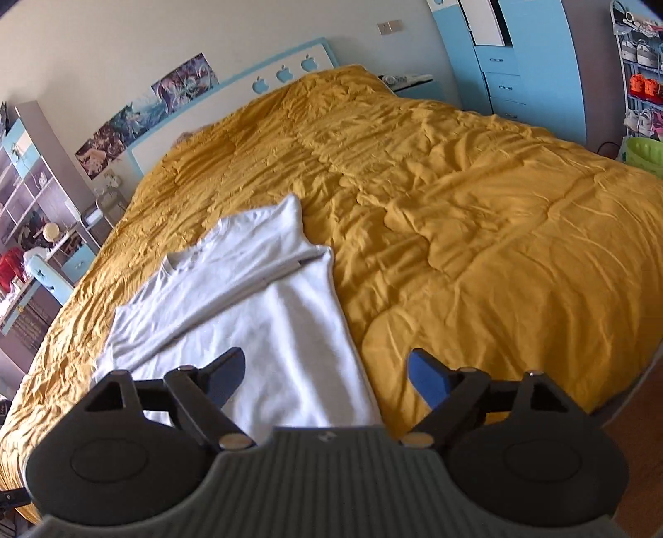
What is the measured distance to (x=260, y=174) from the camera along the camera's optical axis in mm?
833

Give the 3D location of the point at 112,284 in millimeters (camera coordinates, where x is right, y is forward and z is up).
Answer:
(-645, 769, -17)

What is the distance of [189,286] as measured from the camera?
0.480 meters

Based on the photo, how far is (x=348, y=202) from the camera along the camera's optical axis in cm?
47.7

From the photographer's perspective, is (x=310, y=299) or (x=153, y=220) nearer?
(x=310, y=299)

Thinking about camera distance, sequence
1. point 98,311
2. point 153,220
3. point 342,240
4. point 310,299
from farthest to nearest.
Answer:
point 153,220 > point 98,311 > point 342,240 > point 310,299

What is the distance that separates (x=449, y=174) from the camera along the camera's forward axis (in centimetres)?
39.9

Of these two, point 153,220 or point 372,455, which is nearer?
point 372,455

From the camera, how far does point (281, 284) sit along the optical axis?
0.381 metres

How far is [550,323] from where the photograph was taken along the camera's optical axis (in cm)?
16.7

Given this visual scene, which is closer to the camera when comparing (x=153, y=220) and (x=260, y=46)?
(x=153, y=220)

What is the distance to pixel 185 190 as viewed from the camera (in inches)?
52.83

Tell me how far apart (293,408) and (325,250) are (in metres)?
0.227

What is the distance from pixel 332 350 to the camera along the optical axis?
9.34 inches

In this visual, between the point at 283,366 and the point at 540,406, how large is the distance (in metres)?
0.211

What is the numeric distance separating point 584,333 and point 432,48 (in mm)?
2318

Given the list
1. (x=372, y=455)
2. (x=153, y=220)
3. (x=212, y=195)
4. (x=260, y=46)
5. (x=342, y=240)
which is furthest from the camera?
(x=260, y=46)

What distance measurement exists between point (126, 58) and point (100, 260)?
1.471m

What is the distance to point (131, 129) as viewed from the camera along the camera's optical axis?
1.652m

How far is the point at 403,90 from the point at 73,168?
234.9cm

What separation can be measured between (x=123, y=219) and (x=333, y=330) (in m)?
1.621

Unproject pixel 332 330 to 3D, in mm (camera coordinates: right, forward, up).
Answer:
(5, 255, -43)

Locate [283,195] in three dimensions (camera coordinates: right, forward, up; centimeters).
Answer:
(-9.5, 65.1, 18.0)
